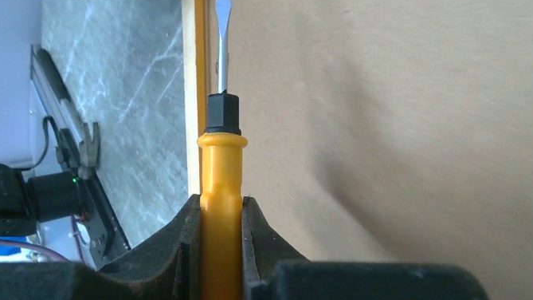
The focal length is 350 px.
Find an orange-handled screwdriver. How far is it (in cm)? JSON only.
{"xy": [221, 161], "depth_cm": 12.3}
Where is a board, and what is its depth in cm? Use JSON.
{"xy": [413, 129], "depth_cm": 13.1}
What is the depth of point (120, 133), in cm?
37.0
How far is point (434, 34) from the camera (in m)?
0.120
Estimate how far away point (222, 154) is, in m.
0.123
